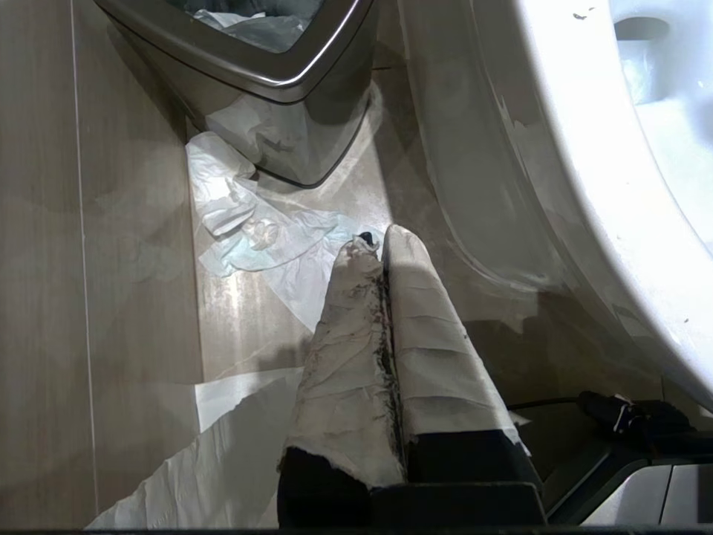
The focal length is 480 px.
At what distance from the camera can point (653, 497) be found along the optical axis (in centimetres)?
43.0

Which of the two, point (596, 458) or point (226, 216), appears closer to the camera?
point (596, 458)

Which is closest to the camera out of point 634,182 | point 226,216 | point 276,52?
point 634,182

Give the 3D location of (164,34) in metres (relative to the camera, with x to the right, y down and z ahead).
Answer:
(-0.158, -0.192, 0.394)

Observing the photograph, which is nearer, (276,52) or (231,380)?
(276,52)

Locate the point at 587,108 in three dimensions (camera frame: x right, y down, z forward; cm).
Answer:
(12.1, -8.4, 26.3)

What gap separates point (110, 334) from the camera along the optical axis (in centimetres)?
44.3

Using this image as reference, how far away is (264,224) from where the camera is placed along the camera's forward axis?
26.89 inches

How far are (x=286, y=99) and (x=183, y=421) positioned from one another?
417 millimetres

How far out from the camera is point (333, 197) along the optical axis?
2.448 feet

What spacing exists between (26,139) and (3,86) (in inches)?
1.48

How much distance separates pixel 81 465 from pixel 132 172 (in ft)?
0.992

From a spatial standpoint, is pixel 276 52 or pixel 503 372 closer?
pixel 276 52

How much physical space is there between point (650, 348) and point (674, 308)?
30 millimetres

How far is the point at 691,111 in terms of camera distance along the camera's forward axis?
1.511ft

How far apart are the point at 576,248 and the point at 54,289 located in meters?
0.368

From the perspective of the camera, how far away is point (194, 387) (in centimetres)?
64.8

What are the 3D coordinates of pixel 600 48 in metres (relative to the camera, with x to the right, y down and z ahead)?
(0.130, -0.117, 0.266)

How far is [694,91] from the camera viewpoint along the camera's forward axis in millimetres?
465

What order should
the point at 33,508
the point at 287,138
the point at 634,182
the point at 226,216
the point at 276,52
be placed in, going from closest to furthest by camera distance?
1. the point at 634,182
2. the point at 33,508
3. the point at 276,52
4. the point at 287,138
5. the point at 226,216

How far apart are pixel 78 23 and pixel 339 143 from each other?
34.4 cm

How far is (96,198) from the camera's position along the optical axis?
44.0 centimetres

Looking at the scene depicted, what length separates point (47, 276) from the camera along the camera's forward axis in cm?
35.7
